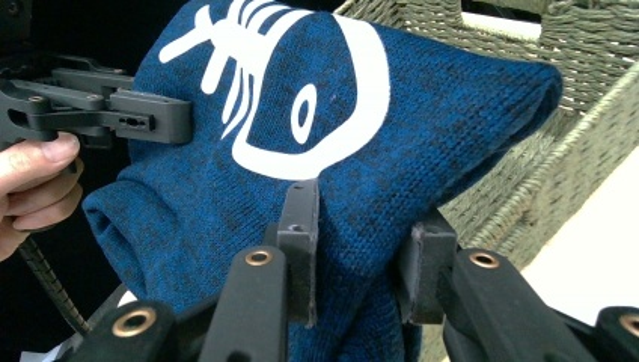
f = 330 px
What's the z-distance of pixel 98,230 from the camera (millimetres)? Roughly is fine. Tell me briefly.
Roughly 186 mm.
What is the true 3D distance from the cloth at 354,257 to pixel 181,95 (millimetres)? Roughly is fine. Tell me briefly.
approx 150 mm
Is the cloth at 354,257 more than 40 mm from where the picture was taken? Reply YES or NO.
YES
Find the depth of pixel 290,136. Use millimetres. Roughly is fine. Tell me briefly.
125 mm from the camera.
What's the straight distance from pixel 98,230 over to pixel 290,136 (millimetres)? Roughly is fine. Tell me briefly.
About 138 mm, straight-line.
